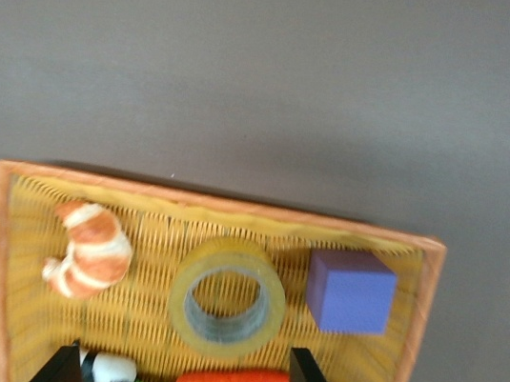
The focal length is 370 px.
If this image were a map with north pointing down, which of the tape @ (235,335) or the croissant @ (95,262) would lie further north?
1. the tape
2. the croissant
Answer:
1
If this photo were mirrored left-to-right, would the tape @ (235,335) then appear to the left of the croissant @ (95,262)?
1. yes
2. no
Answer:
1
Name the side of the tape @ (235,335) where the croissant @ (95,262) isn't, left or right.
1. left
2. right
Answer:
2
